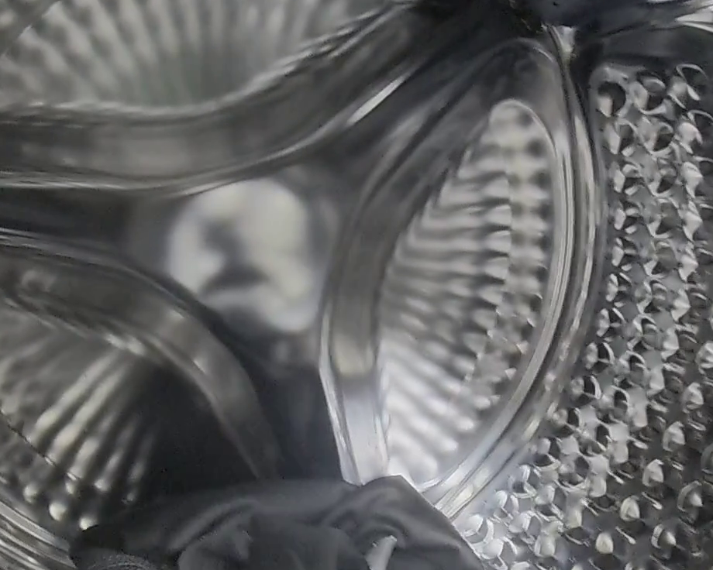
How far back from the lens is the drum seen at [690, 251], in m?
0.191m
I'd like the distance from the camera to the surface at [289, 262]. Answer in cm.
20.3cm
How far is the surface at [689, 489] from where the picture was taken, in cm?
15.5cm
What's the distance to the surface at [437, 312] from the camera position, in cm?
26.4cm
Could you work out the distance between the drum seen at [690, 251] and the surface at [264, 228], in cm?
23.0cm
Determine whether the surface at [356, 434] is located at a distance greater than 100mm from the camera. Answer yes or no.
yes
